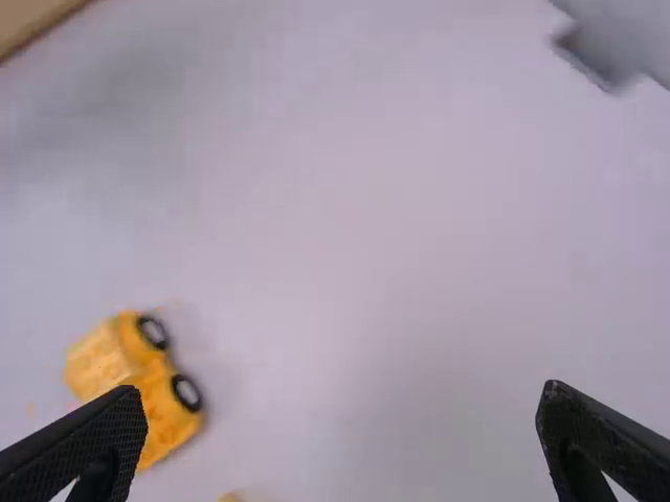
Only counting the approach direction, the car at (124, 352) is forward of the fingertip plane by 5.0 inches.
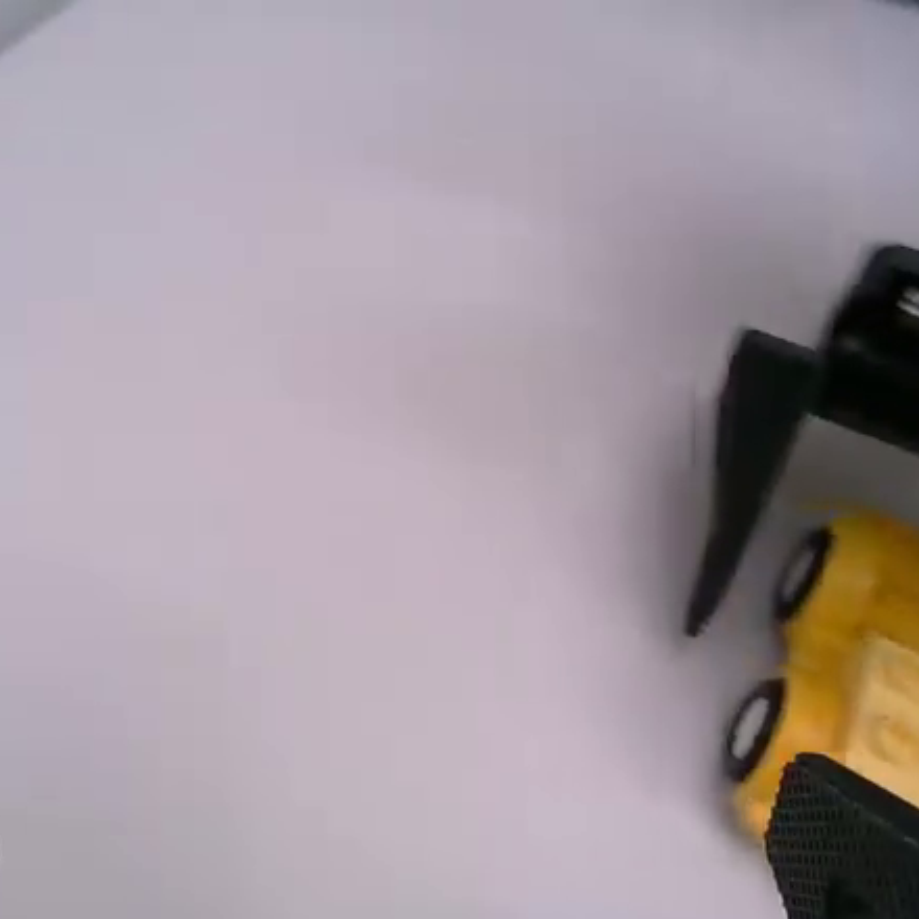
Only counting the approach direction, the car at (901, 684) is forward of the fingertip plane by 2.8 inches.
